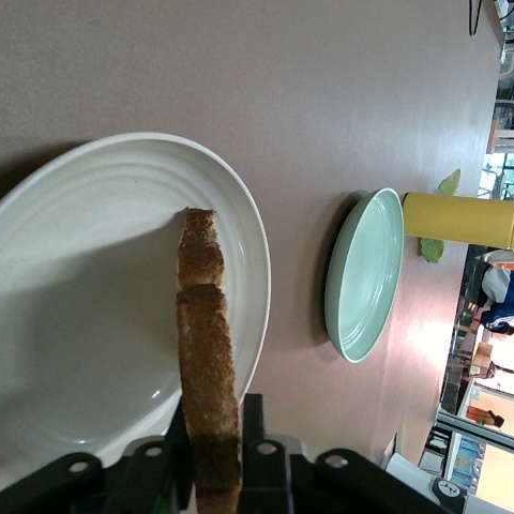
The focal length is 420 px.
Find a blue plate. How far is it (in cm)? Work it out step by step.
Pixel: (364, 272)
Endpoints: (344, 357), (383, 189)
Size in the image = sqrt((383 - 344)^2 + (357 - 189)^2) = 172 px
Physical size ≈ 18.9 cm
Distance from the camera = focal length * physical size / size in the image = 420 * 18.9 / 172 = 46.2 cm
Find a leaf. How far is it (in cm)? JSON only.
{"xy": [450, 184], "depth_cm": 76.5}
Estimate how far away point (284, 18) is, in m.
0.288
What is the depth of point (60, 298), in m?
0.177
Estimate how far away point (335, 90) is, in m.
0.371
